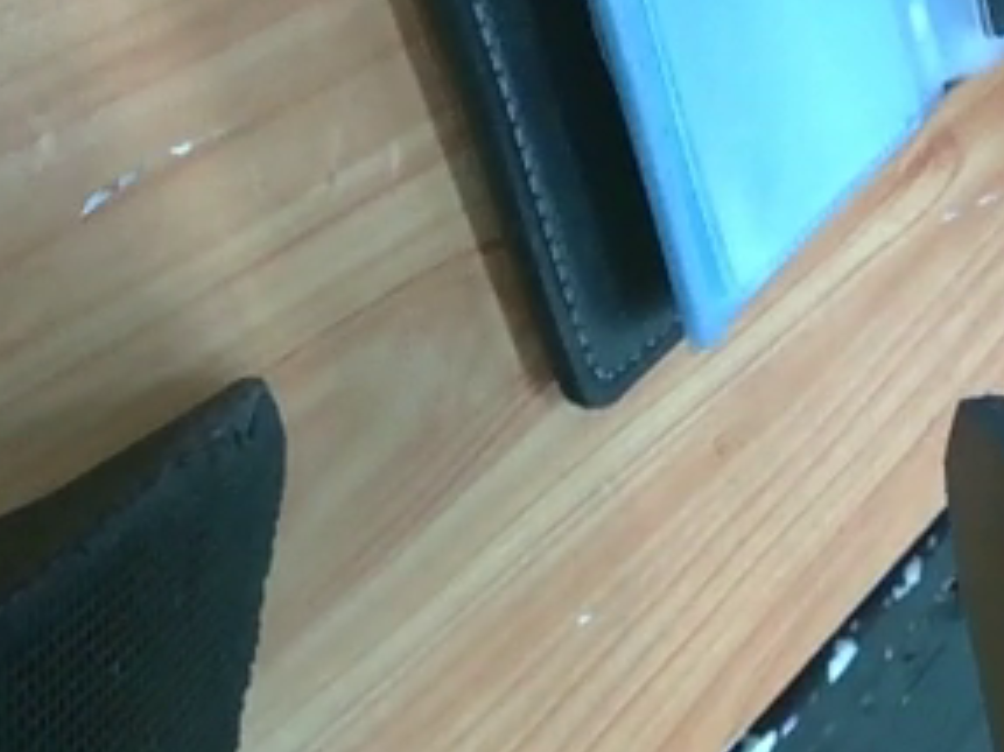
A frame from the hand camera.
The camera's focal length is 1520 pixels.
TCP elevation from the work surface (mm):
27
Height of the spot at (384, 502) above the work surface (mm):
0
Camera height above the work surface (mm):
130
